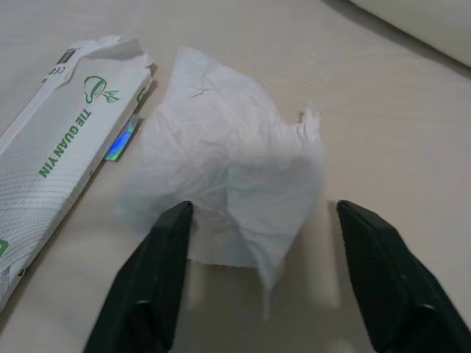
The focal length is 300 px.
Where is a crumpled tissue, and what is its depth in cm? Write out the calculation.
Position in the image: (229, 184)
Edges: (142, 131), (309, 211)
Apparent span = √((309 - 142)² + (211 - 131)²) = 185 px
Actual span ≈ 6.9 cm
Depth = focal length × actual span / apparent span = 300 × 6.9 / 185 = 11.2 cm
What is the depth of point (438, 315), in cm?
6.3
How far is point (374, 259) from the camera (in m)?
0.08
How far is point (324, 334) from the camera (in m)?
0.09
